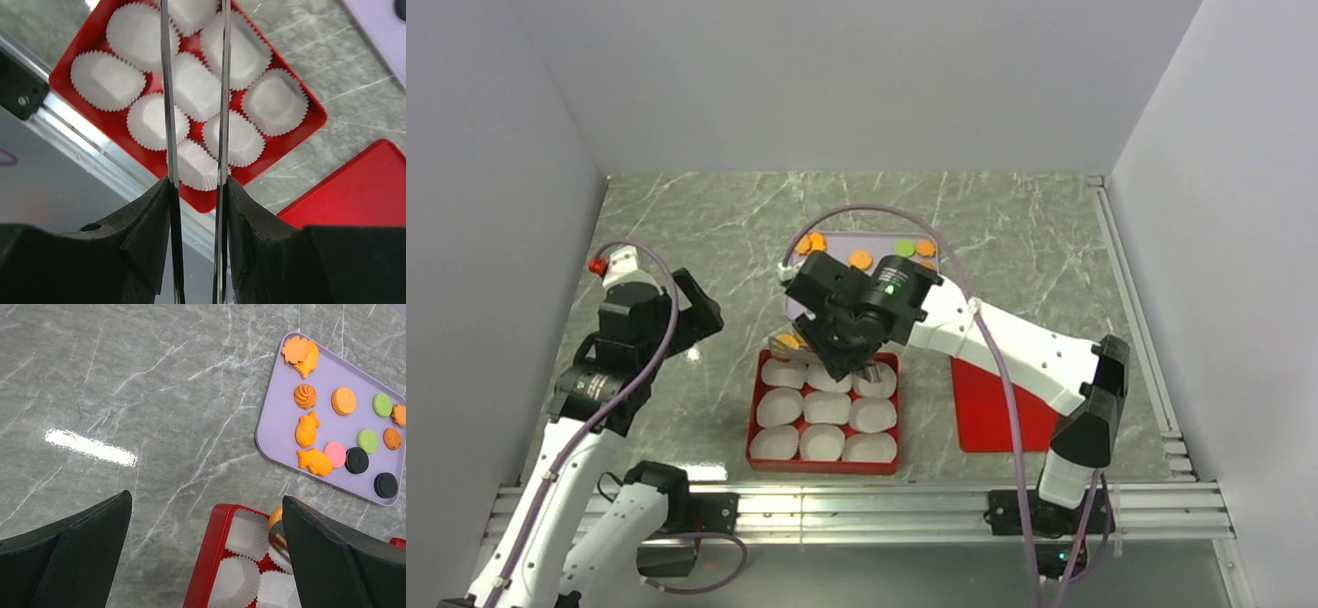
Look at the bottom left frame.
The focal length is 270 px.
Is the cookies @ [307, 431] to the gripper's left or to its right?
right
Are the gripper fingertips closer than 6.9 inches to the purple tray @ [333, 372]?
no
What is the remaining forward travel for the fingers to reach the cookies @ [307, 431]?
roughly 22.8 centimetres
